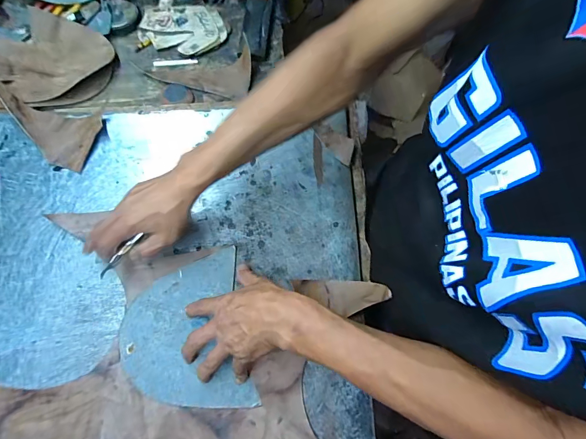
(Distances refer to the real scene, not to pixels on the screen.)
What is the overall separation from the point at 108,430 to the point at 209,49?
0.611 metres

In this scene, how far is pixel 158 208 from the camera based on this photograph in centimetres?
39.9

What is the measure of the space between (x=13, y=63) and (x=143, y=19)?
0.778 feet

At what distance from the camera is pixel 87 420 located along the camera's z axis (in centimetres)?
41.3

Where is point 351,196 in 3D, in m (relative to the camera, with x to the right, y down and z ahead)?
(0.085, -0.035, 0.519)

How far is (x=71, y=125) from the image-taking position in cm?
55.1

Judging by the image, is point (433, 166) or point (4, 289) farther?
point (4, 289)

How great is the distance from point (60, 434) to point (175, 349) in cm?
15.3

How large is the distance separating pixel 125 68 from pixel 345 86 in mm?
462

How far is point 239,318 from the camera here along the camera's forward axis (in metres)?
0.375

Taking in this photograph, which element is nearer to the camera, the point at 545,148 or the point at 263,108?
the point at 545,148

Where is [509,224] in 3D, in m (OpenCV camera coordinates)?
(0.144, 0.003, 0.241)

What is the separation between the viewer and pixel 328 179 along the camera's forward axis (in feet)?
1.720

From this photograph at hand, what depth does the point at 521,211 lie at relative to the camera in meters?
0.231

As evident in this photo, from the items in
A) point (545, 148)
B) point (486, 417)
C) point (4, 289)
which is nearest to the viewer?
point (545, 148)

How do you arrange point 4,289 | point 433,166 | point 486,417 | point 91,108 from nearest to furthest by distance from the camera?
point 486,417 → point 433,166 → point 4,289 → point 91,108

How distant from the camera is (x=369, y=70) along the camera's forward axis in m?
0.363

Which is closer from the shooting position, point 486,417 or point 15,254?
point 486,417

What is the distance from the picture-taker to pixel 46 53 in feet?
2.015

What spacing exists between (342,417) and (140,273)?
1.020 feet

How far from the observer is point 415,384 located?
11.41 inches

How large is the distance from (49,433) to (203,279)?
24.1cm

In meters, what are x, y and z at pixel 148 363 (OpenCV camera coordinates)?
(-0.178, 0.177, 0.434)
